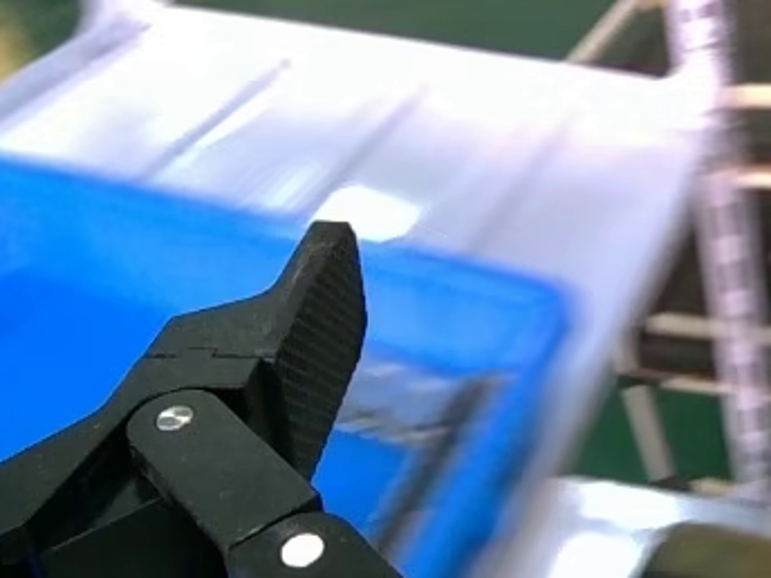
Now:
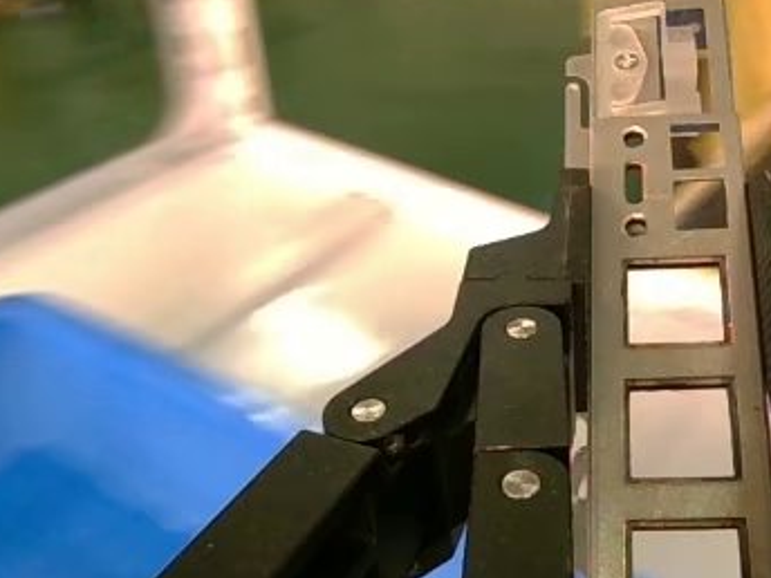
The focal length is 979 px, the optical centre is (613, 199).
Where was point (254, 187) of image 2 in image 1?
[176, 63]
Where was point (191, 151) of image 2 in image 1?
[112, 43]
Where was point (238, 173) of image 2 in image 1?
[158, 54]
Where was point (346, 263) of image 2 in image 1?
[253, 108]
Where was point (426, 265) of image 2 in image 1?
[323, 99]
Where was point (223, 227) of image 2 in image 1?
[145, 98]
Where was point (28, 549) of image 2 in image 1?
[20, 339]
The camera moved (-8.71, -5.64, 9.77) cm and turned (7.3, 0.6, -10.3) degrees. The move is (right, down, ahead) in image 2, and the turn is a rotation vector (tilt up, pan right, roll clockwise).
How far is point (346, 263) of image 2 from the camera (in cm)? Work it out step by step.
In image 1: (253, 108)
Lens distortion: small
Corrected for the turn = (253, 108) rotated by (-7.3, -0.6, 10.3) degrees = (255, 169)
Shift in y = 169 - 263 = -94 px
Pixels from centre = 169 - 199 = -30 px
Depth = (focal length * move down - pixels from centre * move ahead) / shift = (979 * (-5.64) - (-30) * 9.77) / (-94) = (-5521.56 - (-293.1)) / (-94) = -5228.46 / (-94) = 55.6 cm
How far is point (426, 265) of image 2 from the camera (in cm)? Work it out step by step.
In image 1: (323, 99)
Lens distortion: small
Corrected for the turn = (323, 99) rotated by (-7.3, -0.6, 10.3) degrees = (326, 172)
Shift in x = 326 - 426 = -100 px
Pixels from centre = 326 - 613 = -287 px
Depth = (focal length * move right - pixels from centre * move ahead) / shift = (979 * (-8.71) - (-287) * 9.77) / (-100) = (-8527.09 - (-2803.99)) / (-100) = -5723.1 / (-100) = 57.2 cm
